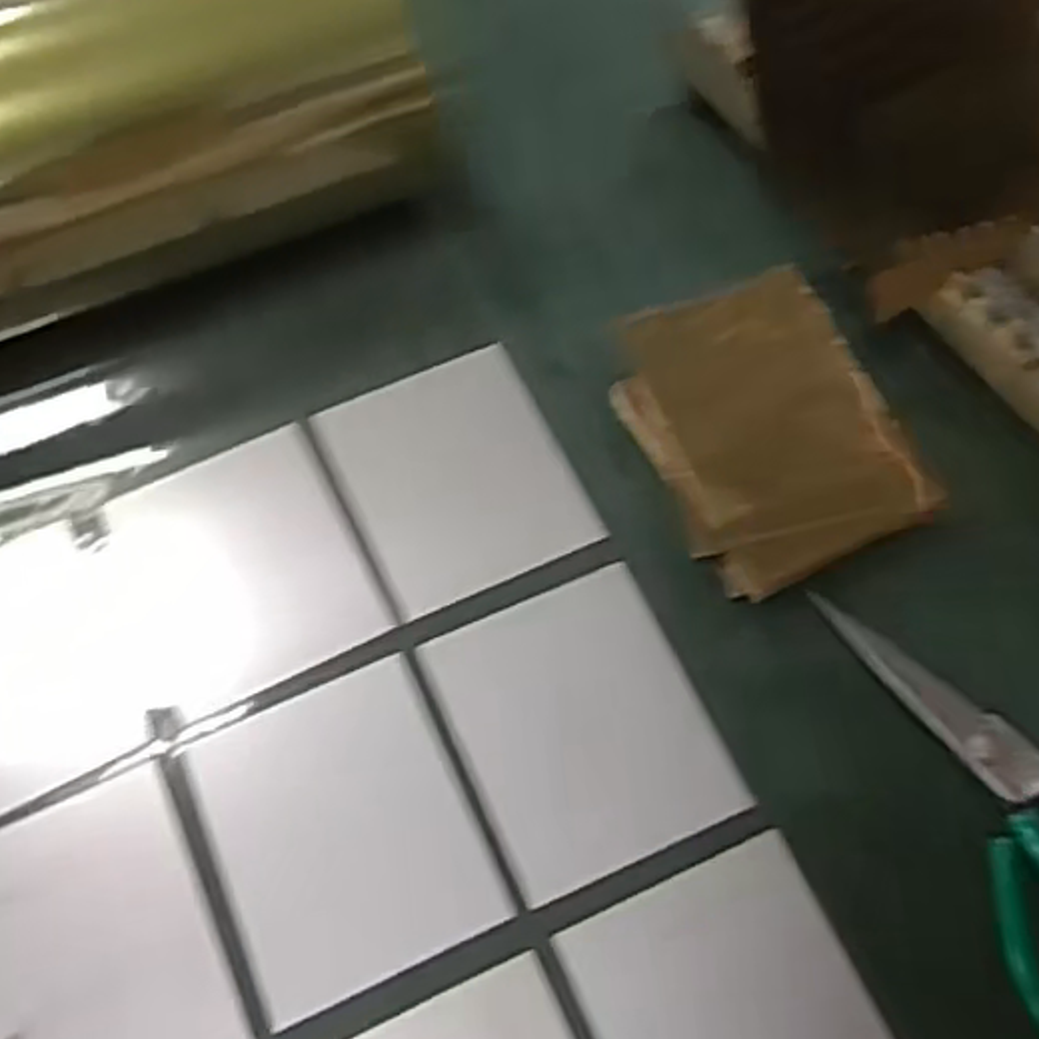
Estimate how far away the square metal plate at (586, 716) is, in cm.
40.4
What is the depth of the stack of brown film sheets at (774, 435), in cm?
44.5
